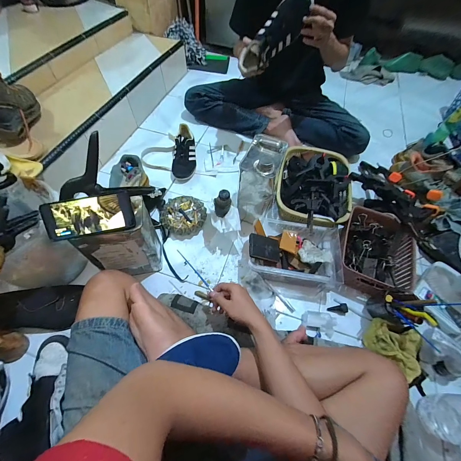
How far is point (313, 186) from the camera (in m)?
0.79
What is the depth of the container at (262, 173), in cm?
76.2
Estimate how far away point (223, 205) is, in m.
0.67
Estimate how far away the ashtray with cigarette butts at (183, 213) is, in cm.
79.7
